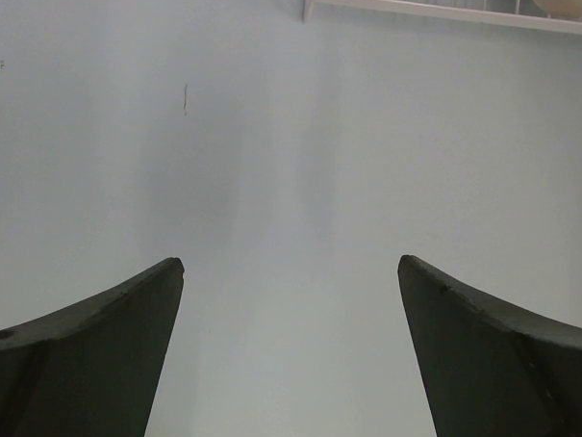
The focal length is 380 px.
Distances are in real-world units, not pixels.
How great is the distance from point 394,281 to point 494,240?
10.0 centimetres

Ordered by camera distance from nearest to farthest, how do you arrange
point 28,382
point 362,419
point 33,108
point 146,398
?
1. point 28,382
2. point 146,398
3. point 33,108
4. point 362,419

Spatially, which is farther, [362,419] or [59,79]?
[362,419]

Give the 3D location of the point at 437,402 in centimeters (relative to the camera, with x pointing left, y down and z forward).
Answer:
(-4.3, 5.5, 11.0)

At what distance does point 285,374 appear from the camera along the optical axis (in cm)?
32.3

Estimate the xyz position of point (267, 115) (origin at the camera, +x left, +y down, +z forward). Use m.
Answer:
(0.019, -0.084, 0.308)

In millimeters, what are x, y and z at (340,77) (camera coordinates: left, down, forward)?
(-41, -118, 313)

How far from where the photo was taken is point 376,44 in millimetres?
315

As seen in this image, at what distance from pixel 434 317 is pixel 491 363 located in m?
0.032

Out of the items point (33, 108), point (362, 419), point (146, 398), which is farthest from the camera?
point (362, 419)

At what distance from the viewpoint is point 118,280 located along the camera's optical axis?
30.3 cm

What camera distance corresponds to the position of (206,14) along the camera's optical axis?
29.8cm

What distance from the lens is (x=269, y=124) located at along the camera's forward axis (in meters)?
0.309

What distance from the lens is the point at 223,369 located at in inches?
12.48

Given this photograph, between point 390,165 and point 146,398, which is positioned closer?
point 146,398

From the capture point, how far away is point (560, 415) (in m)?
0.062

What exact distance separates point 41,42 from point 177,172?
139mm

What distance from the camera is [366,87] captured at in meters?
0.316

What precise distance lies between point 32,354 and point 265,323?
10.36 inches

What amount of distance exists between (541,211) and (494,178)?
5.5 centimetres

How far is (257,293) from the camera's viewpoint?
0.316 m

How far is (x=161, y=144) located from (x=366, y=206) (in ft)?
0.580
